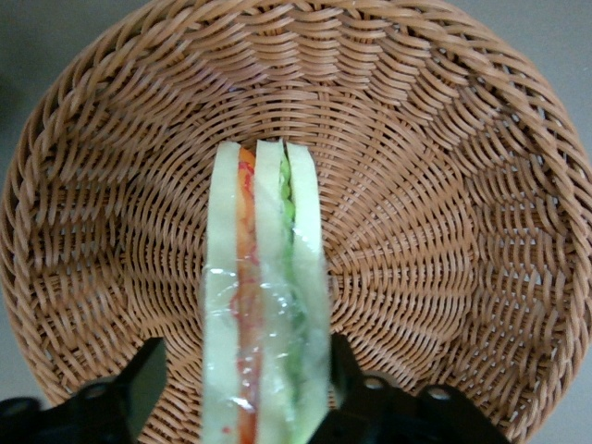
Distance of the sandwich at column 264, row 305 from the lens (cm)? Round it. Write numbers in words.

Fifteen centimetres

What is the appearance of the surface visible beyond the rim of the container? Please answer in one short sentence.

The surface beyond the rim is plain and grey.

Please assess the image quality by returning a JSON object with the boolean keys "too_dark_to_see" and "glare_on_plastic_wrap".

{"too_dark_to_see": false, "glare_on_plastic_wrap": true}

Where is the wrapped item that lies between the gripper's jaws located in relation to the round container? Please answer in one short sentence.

The wrapped sandwich is inside or directly above the woven basket.

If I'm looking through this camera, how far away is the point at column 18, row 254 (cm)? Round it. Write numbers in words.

Seventeen centimetres

